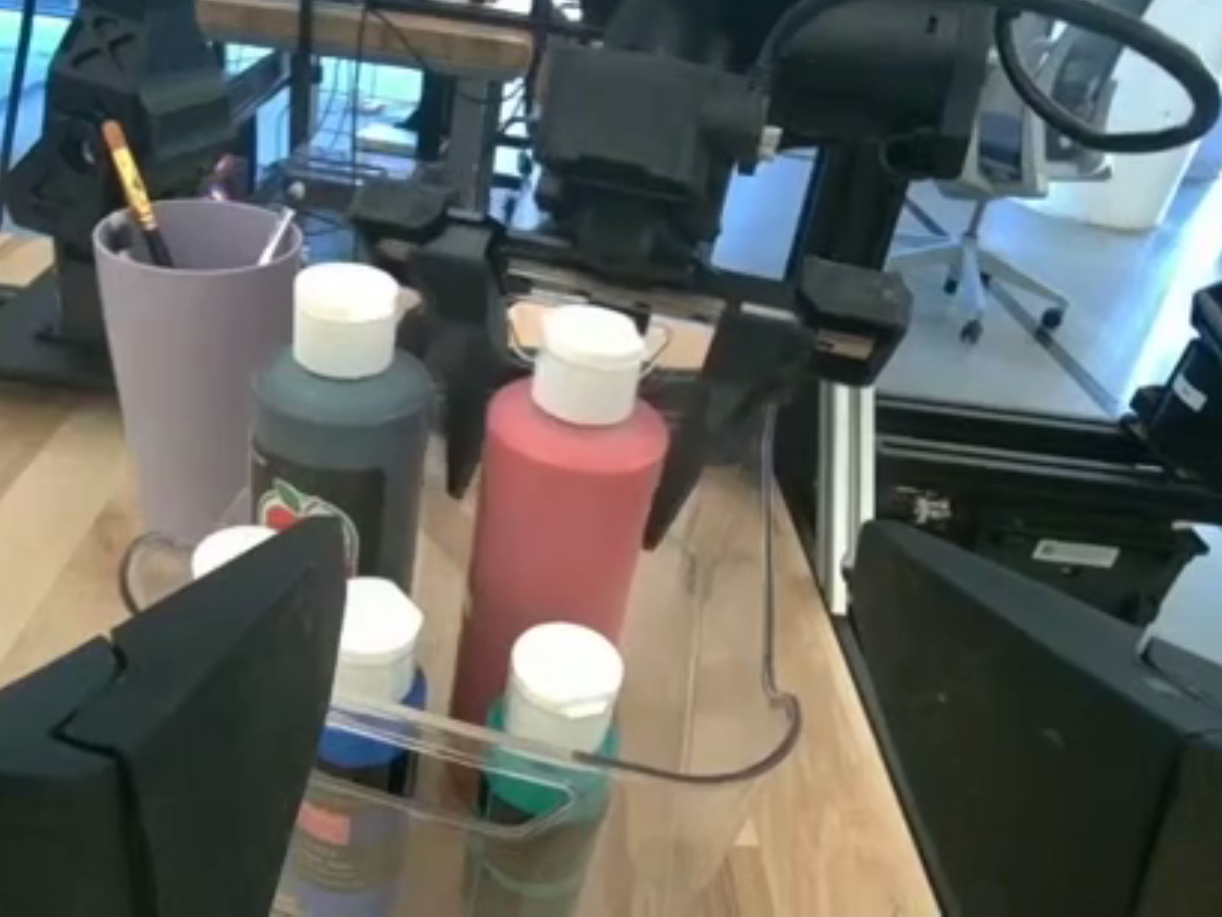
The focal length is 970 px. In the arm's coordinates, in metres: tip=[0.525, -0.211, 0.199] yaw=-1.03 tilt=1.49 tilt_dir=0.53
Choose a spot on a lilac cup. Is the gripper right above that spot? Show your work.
Lilac cup: at (186, 350)
Going straight down, the gripper lands: below the image
Error right in the image ≈ -0.120 m
Error up in the image ≈ 0.231 m
Image right, in the arm's axes = (cos(yaw), sin(yaw)) = (cos(-1.03), sin(-1.03)) = (0.515, -0.857)
Image up, in the arm's axes = (-sin(yaw), cos(yaw)) = (0.857, 0.515)
Move = error right · image right + error up · image up = -0.120 · (0.515, -0.857) + 0.231 · (0.857, 0.515) = (0.136, 0.222) m
Goal = tip + move = (0.525, -0.211) + (0.136, 0.222) = (0.661, 0.011) m
Length of the move = √(0.136² + 0.222²) = 0.260 m
Lined up (within 0.02 m)? 0.260 ≥ 0.02, so no
